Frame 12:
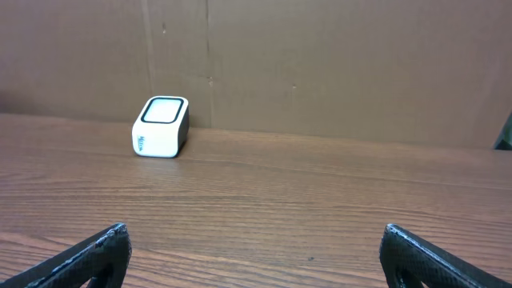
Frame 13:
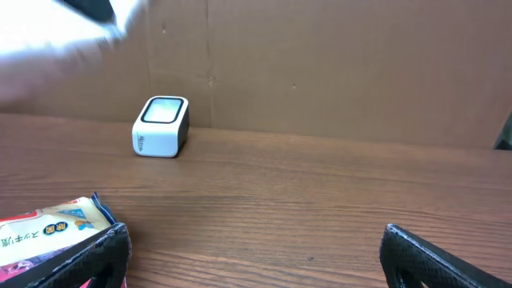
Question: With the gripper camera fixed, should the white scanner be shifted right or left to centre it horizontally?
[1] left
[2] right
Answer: [2] right

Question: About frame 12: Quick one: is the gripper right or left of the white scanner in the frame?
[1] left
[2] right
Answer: [2] right

